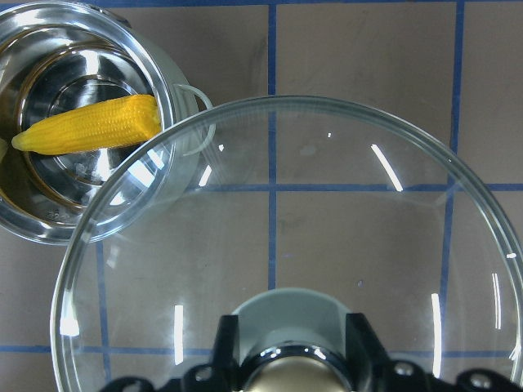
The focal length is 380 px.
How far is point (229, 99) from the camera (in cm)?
49.3
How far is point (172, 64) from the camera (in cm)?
41.1
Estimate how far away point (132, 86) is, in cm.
44.8
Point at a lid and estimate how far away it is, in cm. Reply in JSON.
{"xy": [324, 195], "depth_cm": 50.6}
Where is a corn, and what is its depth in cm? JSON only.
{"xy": [127, 120], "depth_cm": 40.8}
